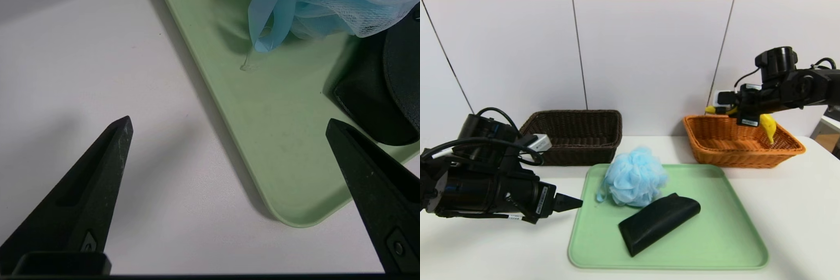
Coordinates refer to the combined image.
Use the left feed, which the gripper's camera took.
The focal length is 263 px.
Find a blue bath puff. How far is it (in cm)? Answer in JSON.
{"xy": [339, 7], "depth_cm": 15.3}
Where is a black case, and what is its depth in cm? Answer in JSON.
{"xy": [408, 76], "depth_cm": 19.7}
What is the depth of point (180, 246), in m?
0.187
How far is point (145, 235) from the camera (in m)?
0.182
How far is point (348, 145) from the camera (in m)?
0.103
